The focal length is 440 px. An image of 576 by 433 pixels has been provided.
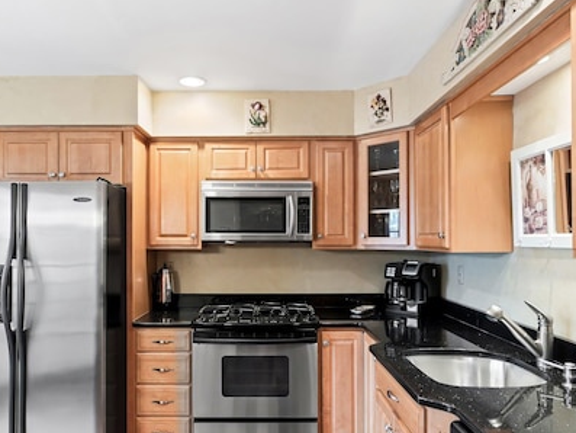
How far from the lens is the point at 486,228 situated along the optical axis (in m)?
2.22

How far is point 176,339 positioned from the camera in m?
2.73

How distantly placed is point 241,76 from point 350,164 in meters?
0.95

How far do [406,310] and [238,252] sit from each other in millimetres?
1303

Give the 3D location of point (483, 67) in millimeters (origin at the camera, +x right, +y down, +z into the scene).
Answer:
(786, -594, 1875)

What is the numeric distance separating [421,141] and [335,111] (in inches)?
27.2

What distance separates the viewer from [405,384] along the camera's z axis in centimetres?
157

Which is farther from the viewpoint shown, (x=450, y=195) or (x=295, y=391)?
(x=295, y=391)

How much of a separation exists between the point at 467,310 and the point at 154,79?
7.80ft

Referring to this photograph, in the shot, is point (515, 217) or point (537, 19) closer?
point (537, 19)

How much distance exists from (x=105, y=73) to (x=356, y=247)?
1.97 meters

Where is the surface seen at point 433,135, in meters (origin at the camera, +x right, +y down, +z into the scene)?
(0.79, -0.43, 2.50)

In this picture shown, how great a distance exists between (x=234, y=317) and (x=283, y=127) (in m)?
1.33

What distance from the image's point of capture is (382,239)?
299 cm

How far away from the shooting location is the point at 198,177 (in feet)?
10.1

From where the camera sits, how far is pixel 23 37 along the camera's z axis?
7.46ft

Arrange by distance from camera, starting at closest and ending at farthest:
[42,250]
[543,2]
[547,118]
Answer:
[543,2] → [547,118] → [42,250]

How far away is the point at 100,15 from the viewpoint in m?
2.08

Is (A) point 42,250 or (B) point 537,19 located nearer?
(B) point 537,19

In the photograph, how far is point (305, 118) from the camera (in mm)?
3114

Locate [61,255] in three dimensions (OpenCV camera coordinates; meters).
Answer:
(-1.25, 0.21, 2.39)

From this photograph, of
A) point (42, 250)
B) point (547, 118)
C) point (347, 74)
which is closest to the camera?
point (547, 118)

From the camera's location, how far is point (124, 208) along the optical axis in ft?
9.06
